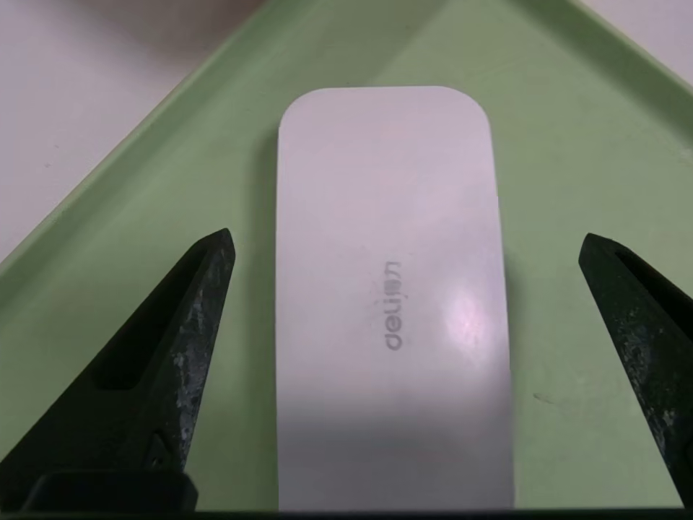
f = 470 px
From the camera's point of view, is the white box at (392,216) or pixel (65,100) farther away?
pixel (65,100)

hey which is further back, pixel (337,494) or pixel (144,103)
pixel (144,103)

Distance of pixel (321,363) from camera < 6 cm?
no

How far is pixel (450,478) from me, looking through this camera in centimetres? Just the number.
11.4

